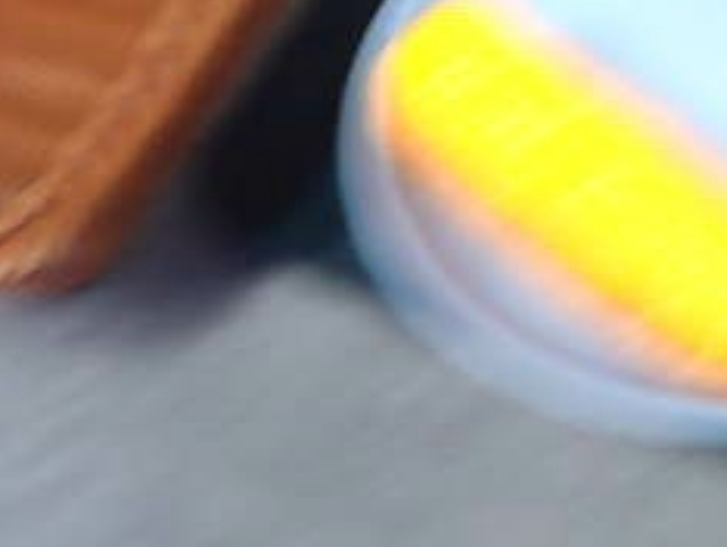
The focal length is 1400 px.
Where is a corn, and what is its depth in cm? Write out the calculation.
Position in the image: (657, 234)
Endpoints: (560, 289), (682, 128)
Apparent span = sqrt((682 - 560)^2 + (289 - 128)^2) = 202 px
True span ≈ 4.6 cm
Distance from the camera = focal length * true span / apparent span = 1400 * 4.6 / 202 = 31.9 cm
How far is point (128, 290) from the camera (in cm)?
38.9
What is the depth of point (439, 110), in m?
0.333
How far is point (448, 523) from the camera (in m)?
0.327
